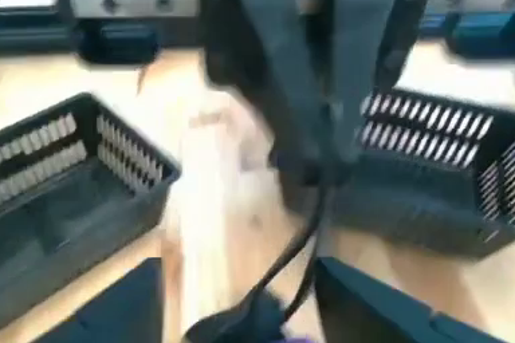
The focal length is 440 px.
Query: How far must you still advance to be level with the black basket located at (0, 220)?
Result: 18.2 cm.
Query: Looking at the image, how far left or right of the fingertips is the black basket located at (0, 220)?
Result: 15.6 cm to the left.
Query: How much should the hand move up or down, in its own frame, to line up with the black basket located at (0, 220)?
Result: 6.6 cm down.
